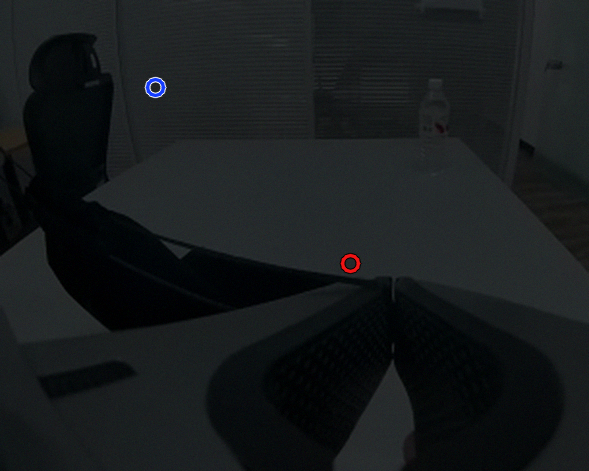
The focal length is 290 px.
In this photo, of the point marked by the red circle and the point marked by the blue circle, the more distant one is the point marked by the blue circle.
